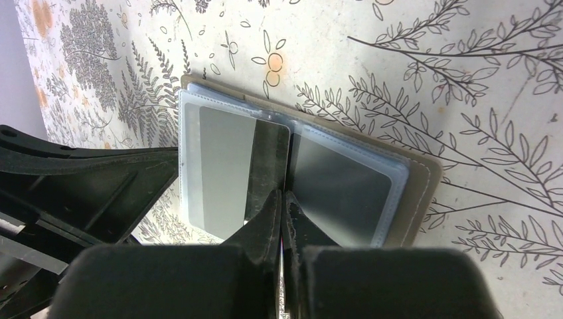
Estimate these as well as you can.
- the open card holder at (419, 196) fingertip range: 6.6 centimeters
